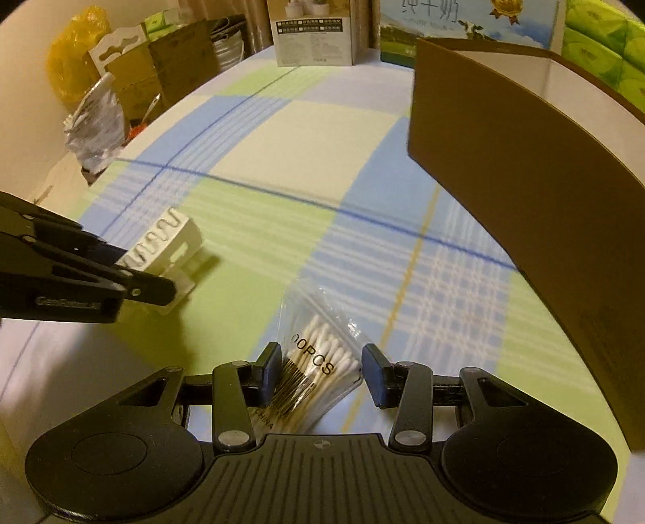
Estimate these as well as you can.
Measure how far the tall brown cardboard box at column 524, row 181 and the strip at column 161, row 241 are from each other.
0.24 m.
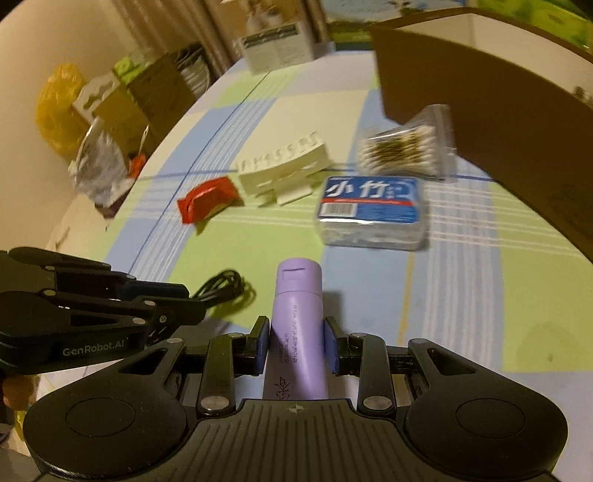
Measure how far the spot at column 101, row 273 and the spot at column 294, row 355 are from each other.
0.14 m.
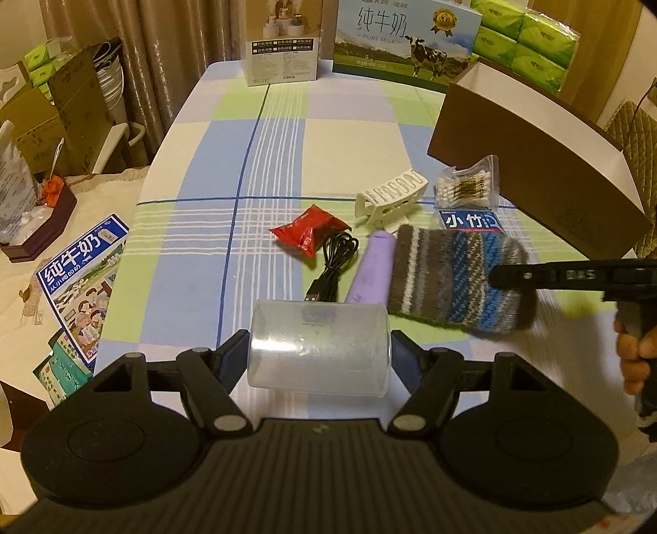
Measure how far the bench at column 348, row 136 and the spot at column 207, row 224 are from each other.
0.24 m.
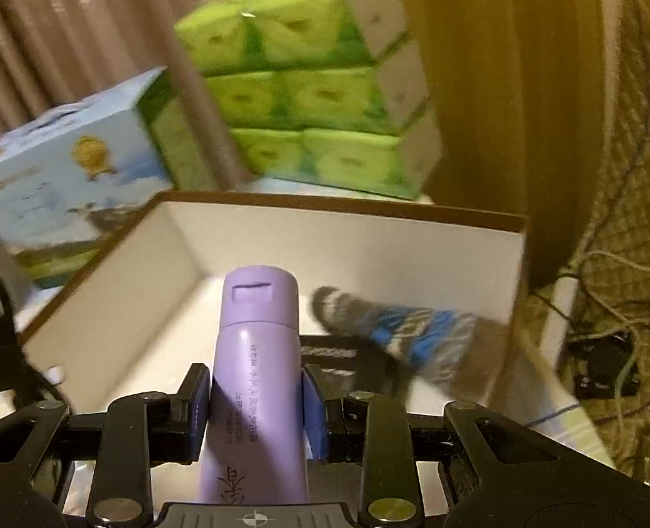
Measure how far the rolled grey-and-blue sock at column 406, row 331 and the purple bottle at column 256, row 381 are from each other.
0.20 m.
